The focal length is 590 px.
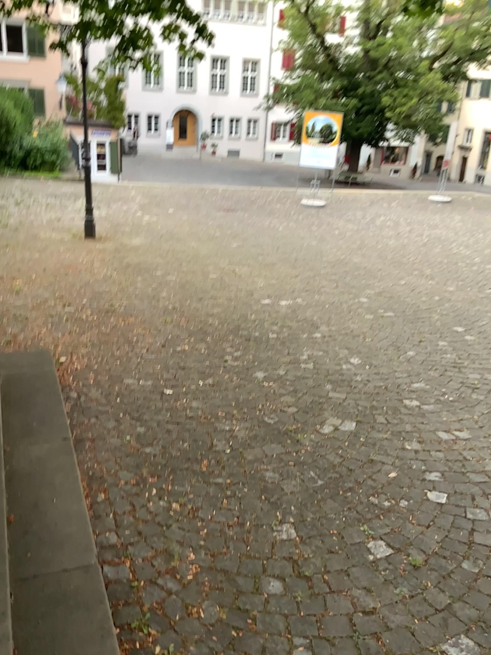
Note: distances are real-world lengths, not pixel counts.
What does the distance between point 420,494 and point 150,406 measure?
166 centimetres

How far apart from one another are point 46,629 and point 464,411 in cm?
276

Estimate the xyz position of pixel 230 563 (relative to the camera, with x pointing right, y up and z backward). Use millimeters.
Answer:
(-61, -948, -2378)

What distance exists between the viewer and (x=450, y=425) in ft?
11.7

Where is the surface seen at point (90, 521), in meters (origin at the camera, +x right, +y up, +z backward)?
(-0.66, -0.82, -2.50)

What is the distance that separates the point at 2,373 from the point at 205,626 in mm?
2031

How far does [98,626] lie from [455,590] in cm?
134

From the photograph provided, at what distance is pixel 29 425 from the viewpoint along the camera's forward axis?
307 cm

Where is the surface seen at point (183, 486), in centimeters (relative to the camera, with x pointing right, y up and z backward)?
(-30, -77, -286)

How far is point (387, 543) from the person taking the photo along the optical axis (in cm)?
252

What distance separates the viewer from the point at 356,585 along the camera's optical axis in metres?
2.29

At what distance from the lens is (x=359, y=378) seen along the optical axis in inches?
166

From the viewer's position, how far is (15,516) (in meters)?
2.43

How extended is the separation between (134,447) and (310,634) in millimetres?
1443

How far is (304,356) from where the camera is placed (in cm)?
457

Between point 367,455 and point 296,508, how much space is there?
0.65 meters

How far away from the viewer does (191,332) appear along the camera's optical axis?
498 cm

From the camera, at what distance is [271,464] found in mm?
3079
